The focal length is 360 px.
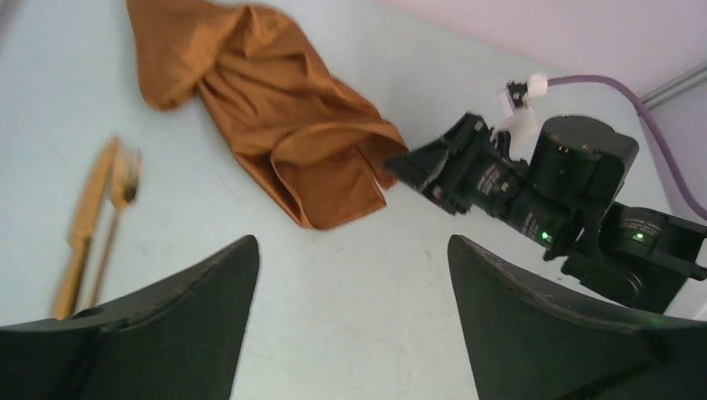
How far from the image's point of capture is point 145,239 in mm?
350

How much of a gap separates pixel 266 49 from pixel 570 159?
1.195 feet

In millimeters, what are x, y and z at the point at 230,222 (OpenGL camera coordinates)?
(-135, -23, -386)

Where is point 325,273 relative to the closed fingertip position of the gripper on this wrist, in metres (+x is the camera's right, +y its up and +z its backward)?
(-0.032, -0.064, -0.257)

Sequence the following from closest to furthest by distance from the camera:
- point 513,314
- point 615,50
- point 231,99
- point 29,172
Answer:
point 513,314
point 29,172
point 231,99
point 615,50

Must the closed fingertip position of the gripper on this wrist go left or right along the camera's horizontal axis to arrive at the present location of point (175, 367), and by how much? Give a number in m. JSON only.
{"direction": "left", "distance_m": 0.040}

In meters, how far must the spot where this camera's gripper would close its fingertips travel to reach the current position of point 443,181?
0.243

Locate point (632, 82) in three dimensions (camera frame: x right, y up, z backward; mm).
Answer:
(624, 269, -798)

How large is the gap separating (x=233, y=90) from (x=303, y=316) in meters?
0.283

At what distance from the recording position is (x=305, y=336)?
1.232 feet

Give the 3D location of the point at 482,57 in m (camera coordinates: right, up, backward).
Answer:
(0.234, 0.265, -0.658)

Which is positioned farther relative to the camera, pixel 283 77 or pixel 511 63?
pixel 511 63

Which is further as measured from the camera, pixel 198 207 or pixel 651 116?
pixel 651 116

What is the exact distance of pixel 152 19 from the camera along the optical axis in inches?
15.75

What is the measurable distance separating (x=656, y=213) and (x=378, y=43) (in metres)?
0.432

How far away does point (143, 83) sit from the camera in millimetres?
377

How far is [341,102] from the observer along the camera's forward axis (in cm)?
48.9

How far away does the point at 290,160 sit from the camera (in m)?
0.422

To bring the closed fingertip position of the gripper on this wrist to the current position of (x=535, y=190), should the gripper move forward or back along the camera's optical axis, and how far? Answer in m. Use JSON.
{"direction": "forward", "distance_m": 0.166}

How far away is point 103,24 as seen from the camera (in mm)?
406

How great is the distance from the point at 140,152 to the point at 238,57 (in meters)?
0.168

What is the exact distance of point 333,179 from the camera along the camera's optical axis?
451 millimetres

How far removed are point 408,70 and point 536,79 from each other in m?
0.244

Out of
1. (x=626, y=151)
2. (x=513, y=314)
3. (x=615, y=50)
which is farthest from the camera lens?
(x=615, y=50)

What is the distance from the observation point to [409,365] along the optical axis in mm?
408

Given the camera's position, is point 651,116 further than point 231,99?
Yes

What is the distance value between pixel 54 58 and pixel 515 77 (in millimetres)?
696
